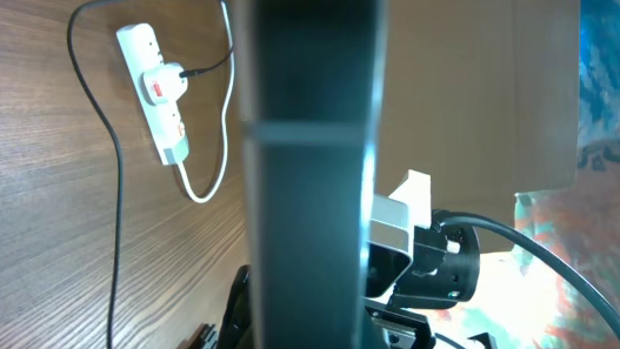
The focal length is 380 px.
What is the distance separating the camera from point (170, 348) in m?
0.582

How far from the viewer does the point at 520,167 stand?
90.6 centimetres

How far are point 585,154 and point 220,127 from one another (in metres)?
2.306

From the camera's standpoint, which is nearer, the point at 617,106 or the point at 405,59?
the point at 405,59

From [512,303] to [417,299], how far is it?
263.3 centimetres

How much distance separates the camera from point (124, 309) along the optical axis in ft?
1.607

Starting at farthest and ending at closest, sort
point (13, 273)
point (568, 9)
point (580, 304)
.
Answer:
point (580, 304) → point (568, 9) → point (13, 273)

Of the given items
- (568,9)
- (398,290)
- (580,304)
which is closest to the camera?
(398,290)

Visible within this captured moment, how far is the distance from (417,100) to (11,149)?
0.778m

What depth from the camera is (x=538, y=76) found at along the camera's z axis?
2.794 feet

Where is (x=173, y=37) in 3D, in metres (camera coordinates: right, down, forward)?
(-0.228, -0.230, 0.637)

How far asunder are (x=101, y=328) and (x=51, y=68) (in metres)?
0.297

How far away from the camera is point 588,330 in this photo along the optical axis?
2383 mm

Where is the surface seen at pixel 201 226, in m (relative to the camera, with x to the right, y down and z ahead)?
(-0.196, 0.094, 0.700)

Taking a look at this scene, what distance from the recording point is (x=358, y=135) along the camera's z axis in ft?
0.168

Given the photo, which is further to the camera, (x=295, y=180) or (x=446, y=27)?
(x=446, y=27)

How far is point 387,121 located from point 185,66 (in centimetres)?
48.3

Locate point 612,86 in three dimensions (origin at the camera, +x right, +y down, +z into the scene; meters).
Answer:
(1.741, -0.508, 2.124)

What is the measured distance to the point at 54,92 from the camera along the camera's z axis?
0.402 meters

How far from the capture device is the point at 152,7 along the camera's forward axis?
22.90 inches

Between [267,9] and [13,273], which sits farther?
[13,273]

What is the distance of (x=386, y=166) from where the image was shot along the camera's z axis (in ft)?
3.119

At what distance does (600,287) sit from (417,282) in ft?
9.121
